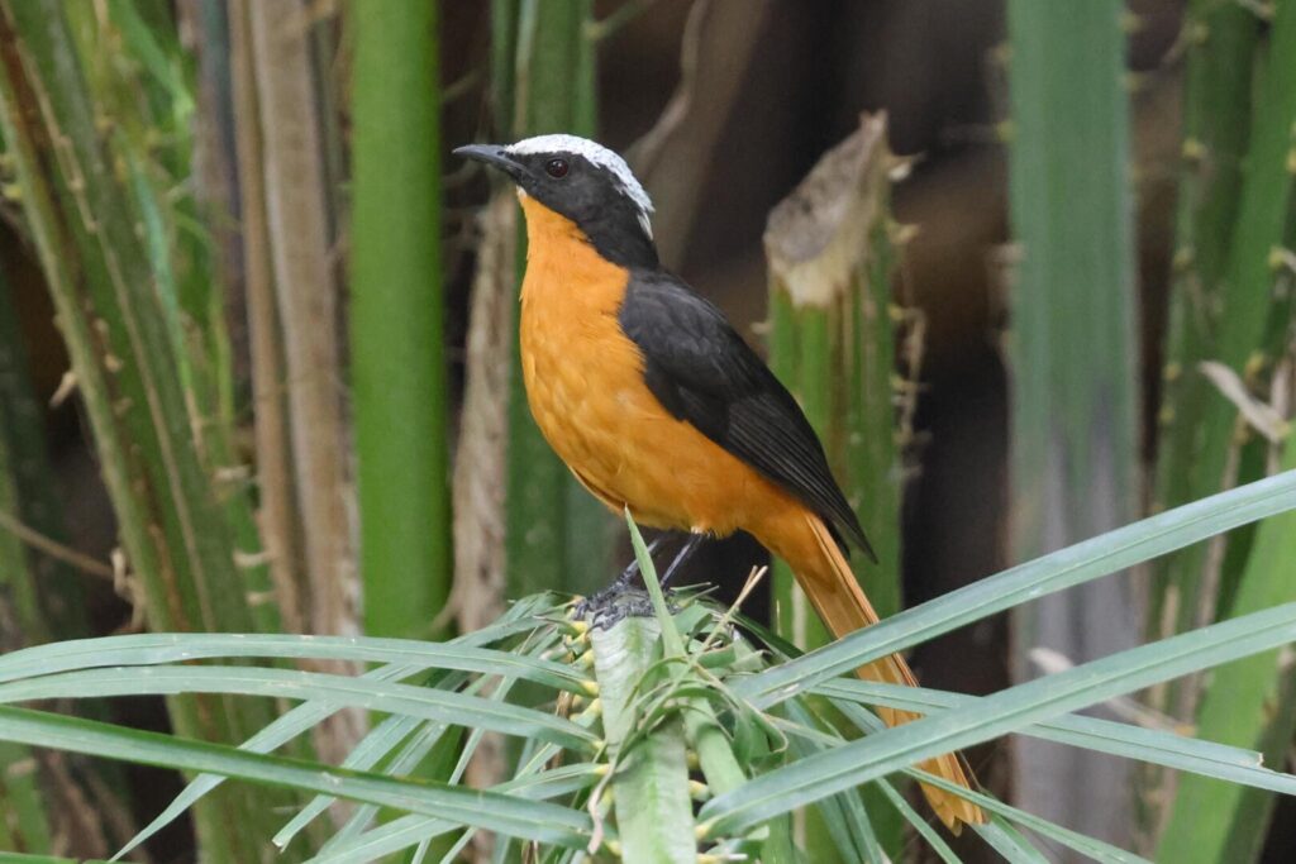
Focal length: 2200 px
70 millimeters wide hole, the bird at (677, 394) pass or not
Yes
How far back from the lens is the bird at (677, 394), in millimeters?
~512 millimeters
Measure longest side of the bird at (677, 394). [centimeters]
~19.5 centimeters
